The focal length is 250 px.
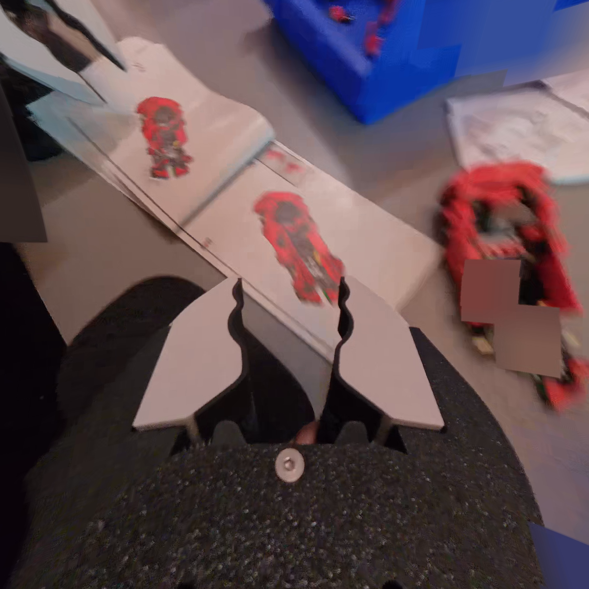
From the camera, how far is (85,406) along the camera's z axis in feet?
0.544

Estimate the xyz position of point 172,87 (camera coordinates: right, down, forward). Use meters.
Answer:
(-0.125, -0.211, 0.253)

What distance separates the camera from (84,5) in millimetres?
184

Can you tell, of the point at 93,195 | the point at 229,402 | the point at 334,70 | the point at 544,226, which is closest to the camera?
the point at 229,402

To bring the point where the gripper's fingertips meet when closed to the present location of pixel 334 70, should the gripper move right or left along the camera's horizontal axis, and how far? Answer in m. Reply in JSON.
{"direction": "right", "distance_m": 0.034}

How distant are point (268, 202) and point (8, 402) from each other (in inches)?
9.53

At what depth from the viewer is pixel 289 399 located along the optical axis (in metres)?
0.163

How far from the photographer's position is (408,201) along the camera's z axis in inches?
8.26

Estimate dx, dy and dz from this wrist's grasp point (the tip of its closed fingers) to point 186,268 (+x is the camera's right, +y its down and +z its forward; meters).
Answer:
(-0.088, -0.012, 0.062)

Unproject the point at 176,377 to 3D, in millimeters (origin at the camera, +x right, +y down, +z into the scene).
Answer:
(-34, 24, 72)

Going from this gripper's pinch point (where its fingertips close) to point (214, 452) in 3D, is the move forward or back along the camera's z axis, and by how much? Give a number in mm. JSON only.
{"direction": "back", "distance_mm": 92}

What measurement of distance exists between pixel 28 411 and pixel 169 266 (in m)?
0.142

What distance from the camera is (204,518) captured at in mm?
43

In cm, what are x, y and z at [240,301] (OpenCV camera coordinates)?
(-2.7, 0.4, 12.3)

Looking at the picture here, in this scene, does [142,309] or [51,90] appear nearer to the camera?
[142,309]

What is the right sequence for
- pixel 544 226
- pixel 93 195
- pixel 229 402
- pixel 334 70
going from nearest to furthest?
pixel 229 402 < pixel 544 226 < pixel 334 70 < pixel 93 195

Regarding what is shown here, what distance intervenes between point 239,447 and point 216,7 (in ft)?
1.433

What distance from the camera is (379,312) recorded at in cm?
9.8

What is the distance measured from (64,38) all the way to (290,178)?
0.323 metres

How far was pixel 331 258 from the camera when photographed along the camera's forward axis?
201 mm

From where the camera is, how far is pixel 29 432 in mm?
176

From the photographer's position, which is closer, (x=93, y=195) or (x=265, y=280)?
(x=265, y=280)

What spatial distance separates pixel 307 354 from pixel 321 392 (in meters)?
0.028

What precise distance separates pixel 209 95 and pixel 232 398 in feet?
0.982

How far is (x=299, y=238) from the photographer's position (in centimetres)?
20.6

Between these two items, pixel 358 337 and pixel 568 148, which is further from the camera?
pixel 568 148

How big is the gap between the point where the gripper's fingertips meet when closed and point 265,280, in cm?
5.9
